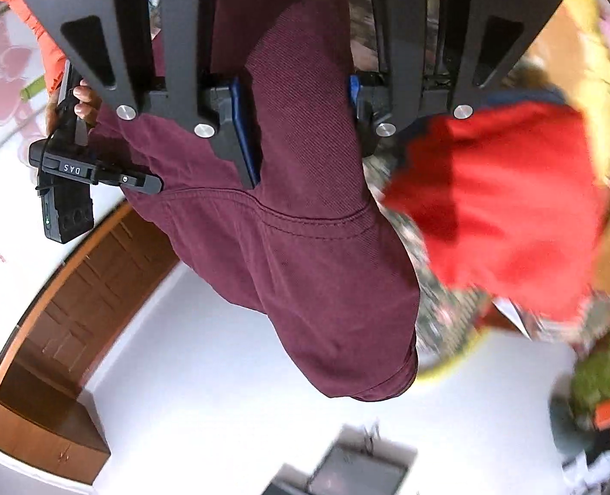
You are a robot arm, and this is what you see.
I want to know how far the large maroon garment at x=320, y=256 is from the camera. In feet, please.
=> The large maroon garment at x=320, y=256 is at a depth of 0.4 feet.
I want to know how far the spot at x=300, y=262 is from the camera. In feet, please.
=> The spot at x=300, y=262 sits 0.4 feet from the camera.
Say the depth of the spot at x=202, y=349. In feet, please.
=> By my estimate, the spot at x=202, y=349 is 5.5 feet from the camera.
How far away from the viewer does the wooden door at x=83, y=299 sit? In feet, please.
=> The z-distance from the camera to the wooden door at x=83, y=299 is 5.0 feet.
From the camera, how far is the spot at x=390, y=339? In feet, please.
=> The camera sees the spot at x=390, y=339 at a depth of 0.5 feet.
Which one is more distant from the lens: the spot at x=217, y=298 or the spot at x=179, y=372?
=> Between the spot at x=217, y=298 and the spot at x=179, y=372, the object deeper in the scene is the spot at x=217, y=298.
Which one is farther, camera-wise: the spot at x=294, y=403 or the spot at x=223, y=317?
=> Looking at the spot at x=294, y=403 and the spot at x=223, y=317, the one further back is the spot at x=223, y=317.
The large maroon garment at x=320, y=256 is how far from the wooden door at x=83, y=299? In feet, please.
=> A string stretched from the wooden door at x=83, y=299 to the large maroon garment at x=320, y=256 would measure 7.5 feet.
